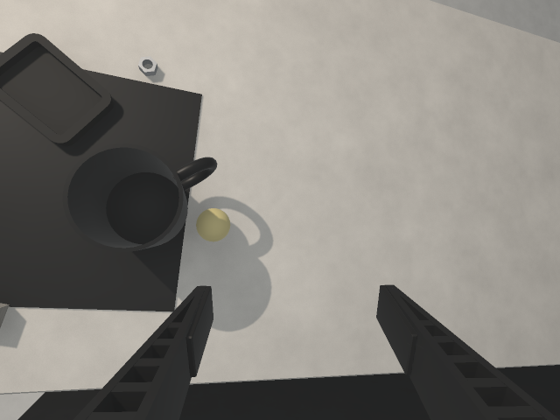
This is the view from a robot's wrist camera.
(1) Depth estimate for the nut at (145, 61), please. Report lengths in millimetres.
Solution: approx. 307 mm
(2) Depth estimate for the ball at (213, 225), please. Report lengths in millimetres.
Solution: approx. 282 mm
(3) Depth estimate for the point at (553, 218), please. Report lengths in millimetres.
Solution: approx. 447 mm
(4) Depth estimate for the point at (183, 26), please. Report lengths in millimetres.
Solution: approx. 325 mm
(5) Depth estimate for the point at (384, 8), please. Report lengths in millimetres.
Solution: approx. 398 mm
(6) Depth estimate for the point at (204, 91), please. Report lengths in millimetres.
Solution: approx. 325 mm
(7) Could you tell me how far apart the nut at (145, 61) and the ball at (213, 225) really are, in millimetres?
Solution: approx. 186 mm
